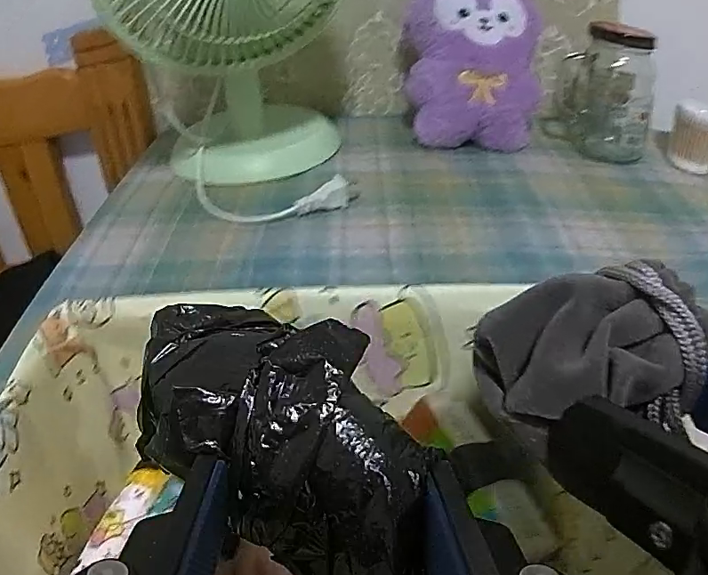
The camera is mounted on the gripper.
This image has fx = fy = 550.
1. How far would I have to move to get from the surface at (389, 102) to the fabric bin at pixel (63, 419) in a straight line?
approx 53.2 centimeters
2. Camera distance of the fabric bin at pixel (63, 419)?
17.3 centimeters from the camera.
3. What's the z-distance of the surface at (109, 376) from the camera?
Somewhere near 19.9 centimeters.
4. What distance is the surface at (544, 423) from the camera at?
10.9 centimeters, roughly.
5. How far does the camera sit from the surface at (139, 211)?
44.9 centimeters, roughly.
